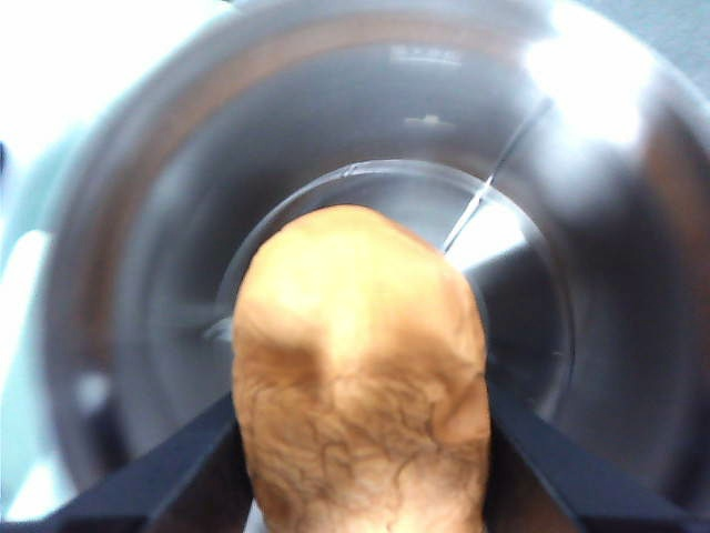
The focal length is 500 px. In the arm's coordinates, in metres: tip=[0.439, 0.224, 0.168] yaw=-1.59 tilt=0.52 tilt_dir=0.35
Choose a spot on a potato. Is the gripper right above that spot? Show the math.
Potato: pixel (361, 389)
Spot straight below the gripper: (367, 385)
Gap right in the image ≈ 0.007 m
Gap up in the image ≈ 0.005 m
Image right, in the arm's axes = (cos(yaw), sin(yaw)) = (cos(-1.59), sin(-1.59)) = (-0.019, -1.000)
Image up, in the arm's axes = (-sin(yaw), cos(yaw)) = (1.000, -0.019)
Move = gap right × image right + gap up × image up = 0.007 × (-0.019, -1.000) + 0.005 × (1.000, -0.019) = (0.005, -0.007) m
Goal = tip + move = (0.439, 0.224) + (0.005, -0.007) = (0.444, 0.217) m
Distance to move = √(0.005² + (-0.007)²) = 0.009 m
Lined up (within 0.02 m)? 0.009 < 0.02, so yes
